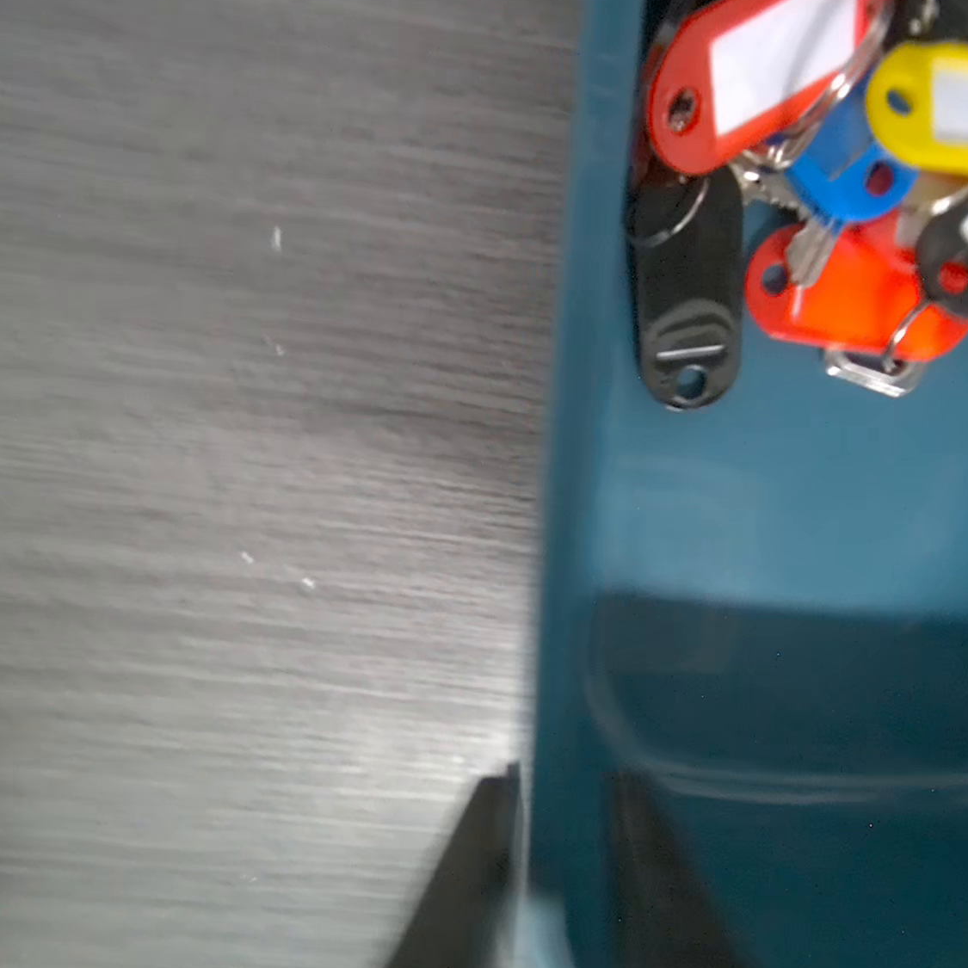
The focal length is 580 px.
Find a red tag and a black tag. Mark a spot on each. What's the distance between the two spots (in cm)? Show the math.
Red tag: at (756, 71), depth ≈ 9.4 cm
Black tag: at (688, 290), depth ≈ 10.9 cm
Gap across the image ≈ 3.0 cm
Depth gap = 10.9 - 9.4 = 1.5 cm
Distance = sqrt(gap across the image^2 + depth gap^2) = sqrt(3.0^2 + 1.5^2) = 3.4 cm
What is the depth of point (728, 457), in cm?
12.9
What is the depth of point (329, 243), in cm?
12.1
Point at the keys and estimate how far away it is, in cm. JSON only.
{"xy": [872, 167], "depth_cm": 10.3}
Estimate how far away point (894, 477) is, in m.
0.13
